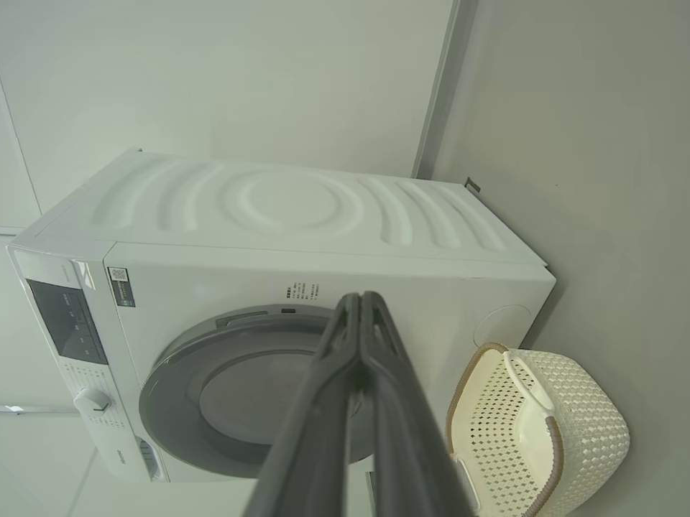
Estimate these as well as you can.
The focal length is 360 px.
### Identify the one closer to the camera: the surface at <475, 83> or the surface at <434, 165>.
The surface at <475, 83>.

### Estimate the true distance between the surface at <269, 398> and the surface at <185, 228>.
About 0.338 m.

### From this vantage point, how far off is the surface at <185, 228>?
About 0.533 m.

